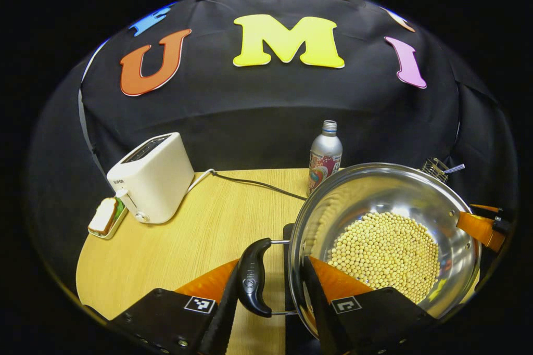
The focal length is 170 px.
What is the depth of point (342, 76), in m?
0.428
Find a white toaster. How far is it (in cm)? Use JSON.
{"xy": [151, 176], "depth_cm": 23.7}
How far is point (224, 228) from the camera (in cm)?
29.5
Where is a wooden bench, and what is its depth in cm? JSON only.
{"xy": [195, 234], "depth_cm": 27.8}
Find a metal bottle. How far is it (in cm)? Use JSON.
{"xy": [325, 156], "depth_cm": 27.8}
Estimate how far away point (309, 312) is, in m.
0.081
